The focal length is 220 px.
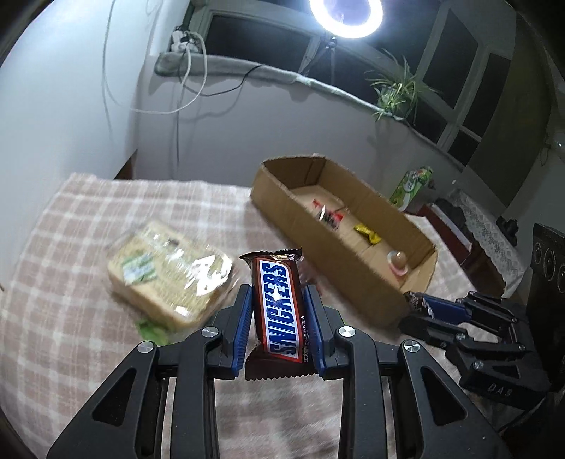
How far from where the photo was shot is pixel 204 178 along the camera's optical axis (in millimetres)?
709

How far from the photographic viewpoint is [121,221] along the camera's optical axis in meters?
0.209

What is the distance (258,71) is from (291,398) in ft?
2.285

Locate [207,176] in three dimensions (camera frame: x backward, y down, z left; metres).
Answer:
(-0.706, -0.202, 0.247)

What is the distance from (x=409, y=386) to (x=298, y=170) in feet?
1.110

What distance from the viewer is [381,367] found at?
0.059 meters

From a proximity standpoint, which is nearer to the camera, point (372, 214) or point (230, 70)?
point (372, 214)

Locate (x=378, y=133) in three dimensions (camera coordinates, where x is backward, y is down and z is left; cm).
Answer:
(-69.8, -38.4, -37.6)

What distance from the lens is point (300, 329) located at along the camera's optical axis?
0.297 feet

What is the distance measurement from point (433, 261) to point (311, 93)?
58.4 cm

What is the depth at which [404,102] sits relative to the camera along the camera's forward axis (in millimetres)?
572

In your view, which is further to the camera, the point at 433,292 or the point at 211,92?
the point at 211,92

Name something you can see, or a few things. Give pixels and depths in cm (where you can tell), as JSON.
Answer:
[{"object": "small pink-based cup", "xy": [399, 263], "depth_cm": 28.4}, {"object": "yellow wrapped sweet", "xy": [368, 233], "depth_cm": 32.2}, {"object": "cardboard box", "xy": [416, 279]}]

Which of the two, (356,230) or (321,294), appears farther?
(356,230)

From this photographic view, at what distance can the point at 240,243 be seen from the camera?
24.8 cm

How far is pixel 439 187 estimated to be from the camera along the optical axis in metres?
0.959

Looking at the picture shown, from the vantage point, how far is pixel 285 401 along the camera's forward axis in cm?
13.6

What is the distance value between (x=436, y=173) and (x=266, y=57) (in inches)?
43.74
